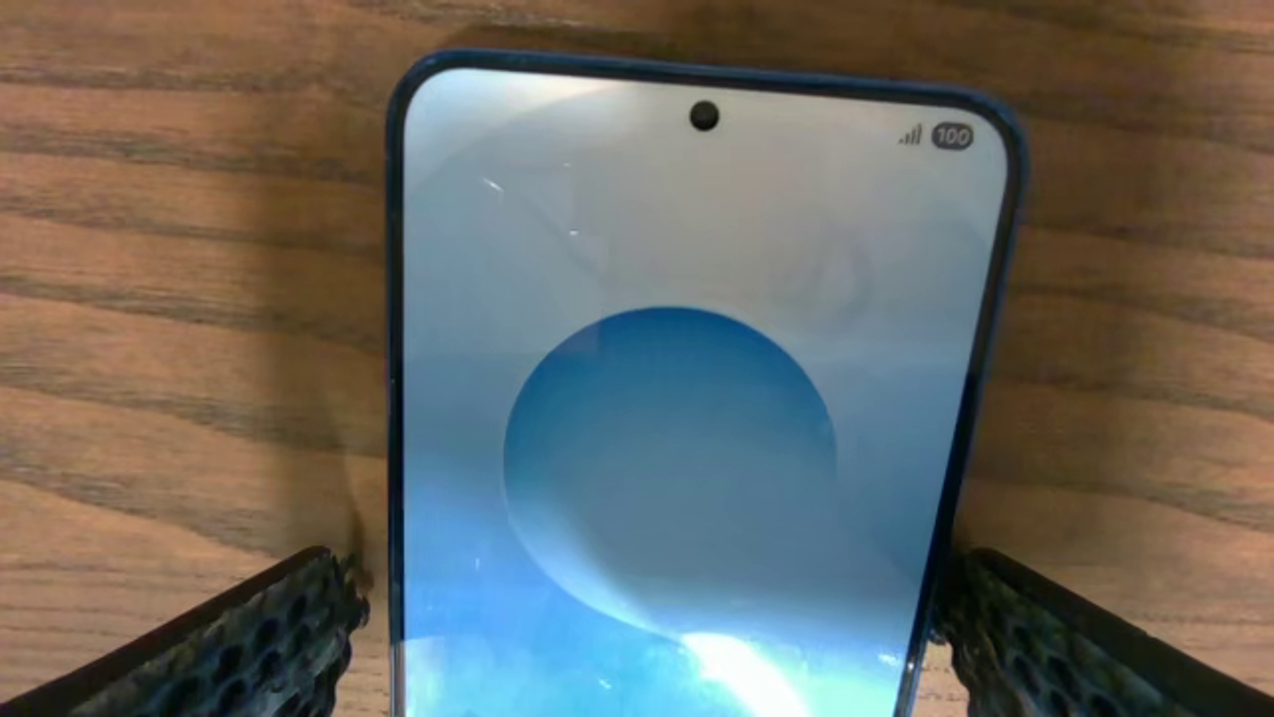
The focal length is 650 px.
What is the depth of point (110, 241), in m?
0.087
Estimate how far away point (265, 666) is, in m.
0.081
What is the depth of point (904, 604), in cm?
8.5
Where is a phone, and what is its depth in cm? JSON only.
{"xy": [701, 241], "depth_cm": 7.6}
